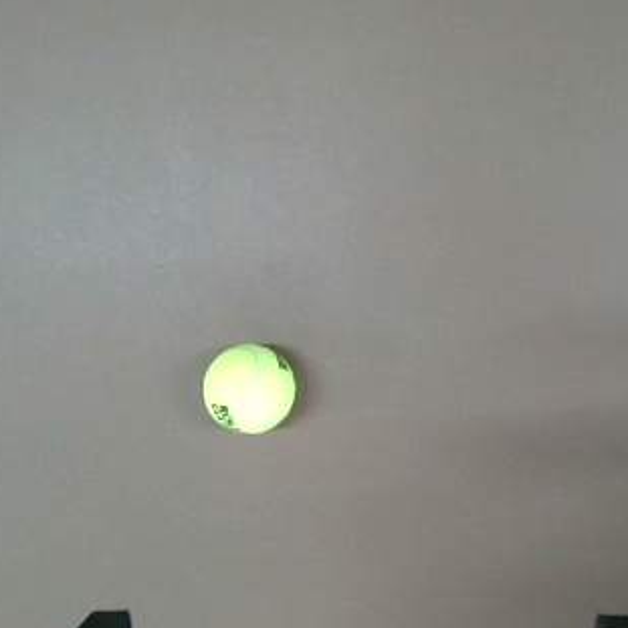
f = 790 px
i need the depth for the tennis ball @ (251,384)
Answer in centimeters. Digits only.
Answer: 58.4
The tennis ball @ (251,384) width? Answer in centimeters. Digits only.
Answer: 6.8
